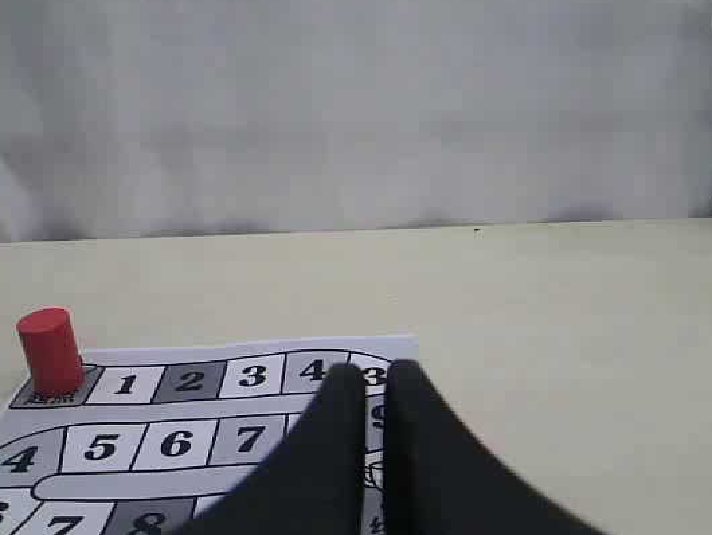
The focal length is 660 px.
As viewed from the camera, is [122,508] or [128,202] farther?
[128,202]

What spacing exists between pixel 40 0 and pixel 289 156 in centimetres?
26.7

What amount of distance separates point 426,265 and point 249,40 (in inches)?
10.83

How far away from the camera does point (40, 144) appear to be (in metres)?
0.676

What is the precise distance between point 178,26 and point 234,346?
0.311 m

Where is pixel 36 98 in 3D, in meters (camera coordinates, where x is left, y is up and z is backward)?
(0.313, 0.166, -0.652)

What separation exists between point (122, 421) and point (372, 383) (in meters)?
0.174

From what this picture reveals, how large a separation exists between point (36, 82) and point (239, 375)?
37.3 centimetres

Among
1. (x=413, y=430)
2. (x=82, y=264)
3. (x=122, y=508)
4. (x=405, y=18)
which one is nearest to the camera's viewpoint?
(x=413, y=430)

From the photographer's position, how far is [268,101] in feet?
2.164

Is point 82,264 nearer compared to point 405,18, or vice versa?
point 405,18

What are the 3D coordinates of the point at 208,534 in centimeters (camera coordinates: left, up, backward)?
(1.4, -2.5, -6.4)

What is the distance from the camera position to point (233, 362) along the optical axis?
51.5 cm

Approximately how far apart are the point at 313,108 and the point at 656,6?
336mm

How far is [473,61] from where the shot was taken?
64.4cm

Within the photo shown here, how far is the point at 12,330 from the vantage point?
0.566m

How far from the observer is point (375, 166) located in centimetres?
69.7

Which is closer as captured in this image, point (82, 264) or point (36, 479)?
point (36, 479)

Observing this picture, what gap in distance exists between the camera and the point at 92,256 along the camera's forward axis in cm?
69.2

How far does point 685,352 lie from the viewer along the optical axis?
50.8cm

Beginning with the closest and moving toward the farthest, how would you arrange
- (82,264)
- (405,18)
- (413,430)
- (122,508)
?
(413,430)
(122,508)
(405,18)
(82,264)

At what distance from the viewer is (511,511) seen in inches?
2.73

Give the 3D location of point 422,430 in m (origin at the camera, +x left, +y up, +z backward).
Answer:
(-0.009, -0.022, -0.090)
